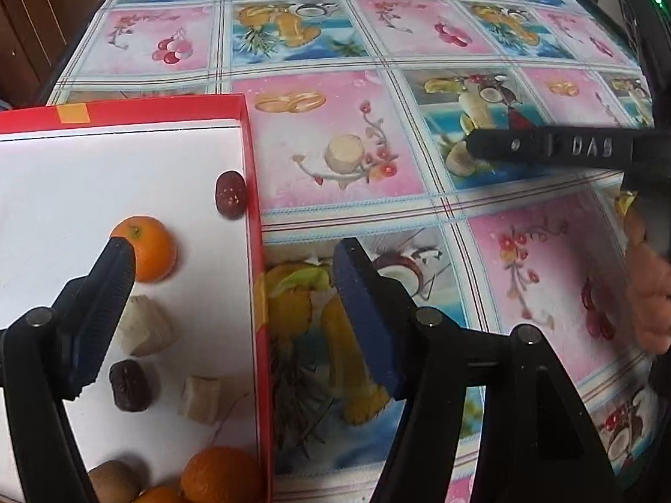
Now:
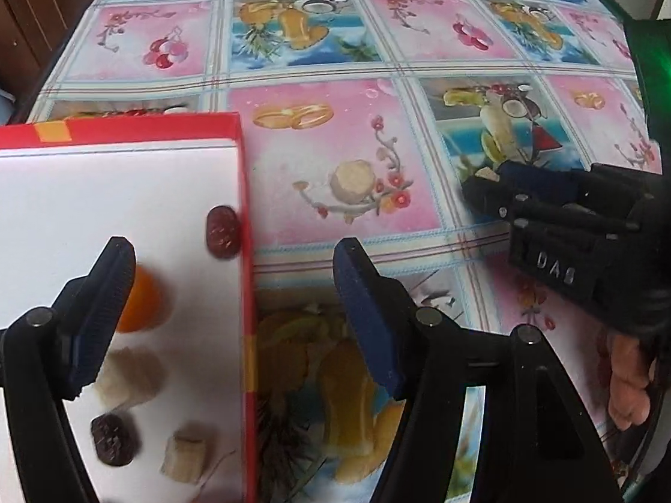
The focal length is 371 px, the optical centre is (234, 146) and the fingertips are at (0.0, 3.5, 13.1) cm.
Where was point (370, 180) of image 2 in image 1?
[360, 152]
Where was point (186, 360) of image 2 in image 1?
[201, 308]
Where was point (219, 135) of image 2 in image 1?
[226, 115]
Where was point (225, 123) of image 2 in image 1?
[232, 103]
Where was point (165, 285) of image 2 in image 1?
[178, 242]
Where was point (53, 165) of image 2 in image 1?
[71, 145]
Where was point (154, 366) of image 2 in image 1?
[170, 313]
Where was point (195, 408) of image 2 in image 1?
[210, 353]
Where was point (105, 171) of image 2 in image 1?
[120, 149]
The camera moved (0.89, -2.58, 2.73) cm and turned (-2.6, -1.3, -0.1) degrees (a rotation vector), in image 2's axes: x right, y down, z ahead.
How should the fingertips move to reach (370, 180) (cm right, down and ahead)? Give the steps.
Match in image 1: (360, 152)
Lens distortion: small
With the camera's turn undone = (360, 152) rotated by (2.6, 1.3, 0.1) degrees = (370, 135)
Shift in y = 135 − 180 = -45 px
Pixels from centre = 135 − 146 = -11 px
Depth = (focal length × move down − pixels from centre × move ahead) ÷ shift = (371 × (-2.58) − (-11) × 2.73) ÷ (-45) = (-957.18 − (-30.03)) ÷ (-45) = -927.15 ÷ (-45) = 20.6 cm
Right of the camera ≈ 7.9 cm
Down from the camera ≈ 2.0 cm
Offset = (right, down, depth) − fingertips = (7.9, 2.0, 20.6) − (0.0, 3.5, 13.1) = (7.9, -1.5, 7.5) cm
Would the fingertips close on that exact spot? no
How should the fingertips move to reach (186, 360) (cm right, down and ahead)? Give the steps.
Match in image 1: (201, 308)
Lens distortion: too large to triangulate
Estimated depth ≈ 15.1 cm
Right of the camera ≈ -2.2 cm
Down from the camera ≈ 10.0 cm
Offset = (right, down, depth) − fingertips = (-2.2, 10.0, 15.1) − (0.0, 3.5, 13.1) = (-2.2, 6.5, 2.0) cm
Would the fingertips close on that exact spot? no
